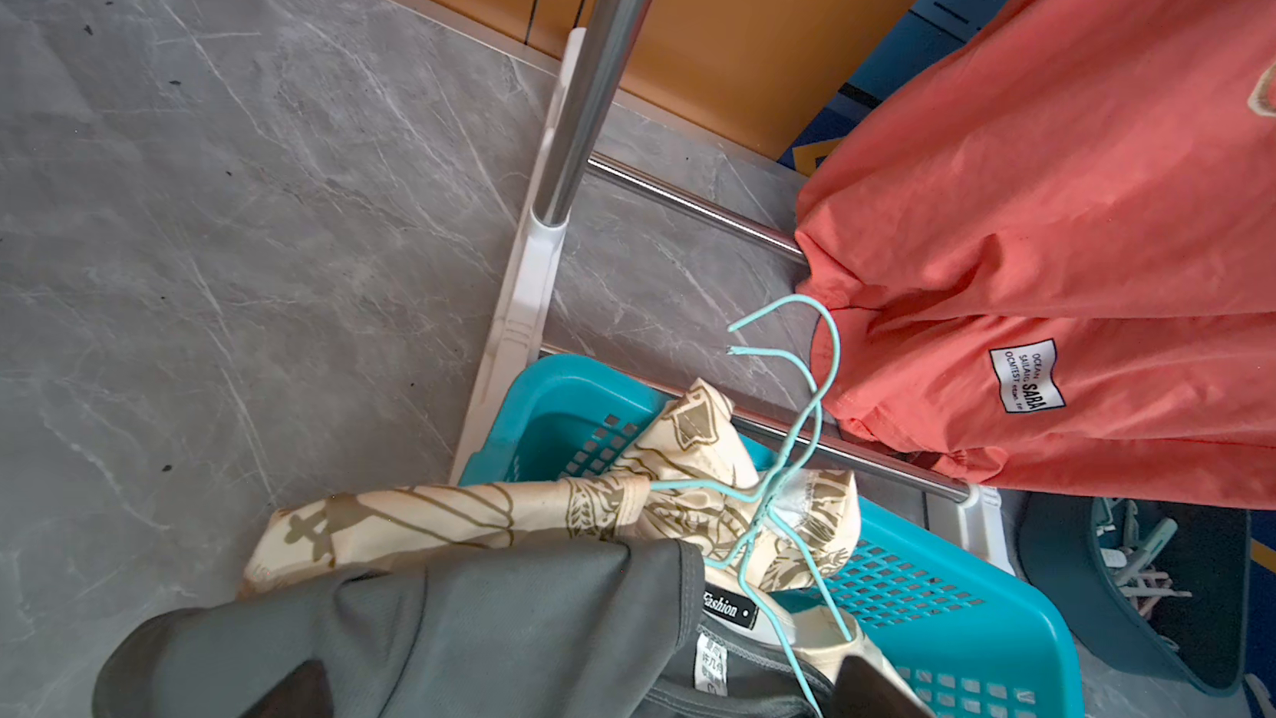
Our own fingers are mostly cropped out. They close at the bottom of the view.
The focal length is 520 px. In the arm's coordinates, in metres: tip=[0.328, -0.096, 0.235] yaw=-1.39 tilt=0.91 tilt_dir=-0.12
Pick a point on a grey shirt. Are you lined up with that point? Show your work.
Grey shirt: pixel (503, 699)
Going straight down, the gripper lands at: (488, 654)
Gap right in the picture: about 0.007 m
Gap up in the picture: about -0.014 m
Picture right, in the arm's axes = (cos(yaw), sin(yaw)) = (cos(-1.39), sin(-1.39)) = (0.180, -0.984)
Picture up, in the arm's axes = (-sin(yaw), cos(yaw)) = (0.984, 0.180)
Move = gap right * picture right + gap up * picture up = 0.007 * (0.180, -0.984) + (-0.014) * (0.984, 0.180) = (-0.013, -0.009) m
Goal = tip + move = (0.328, -0.096) + (-0.013, -0.009) = (0.315, -0.105) m
Distance to move = sqrt((-0.013)^2 + (-0.009)^2) = 0.016 m
Lined up (within 0.02 m)? 0.016 < 0.02, so yes
